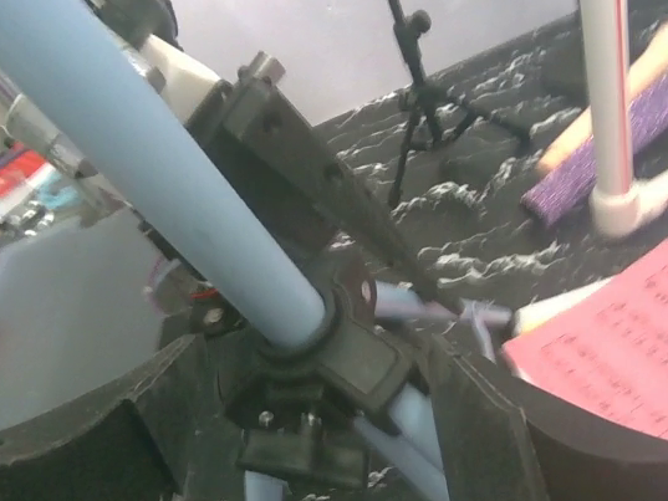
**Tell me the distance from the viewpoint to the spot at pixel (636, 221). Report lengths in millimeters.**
approx. 440 millimeters

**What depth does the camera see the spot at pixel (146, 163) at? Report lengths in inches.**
approx. 4.2 inches

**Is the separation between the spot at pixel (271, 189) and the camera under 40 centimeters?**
yep

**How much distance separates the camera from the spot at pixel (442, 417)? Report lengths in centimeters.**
approx. 12.9 centimeters

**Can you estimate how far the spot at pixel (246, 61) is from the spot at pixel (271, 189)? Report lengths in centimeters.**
approx. 64.1 centimeters

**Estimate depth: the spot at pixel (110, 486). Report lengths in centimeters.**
approx. 8.0 centimeters

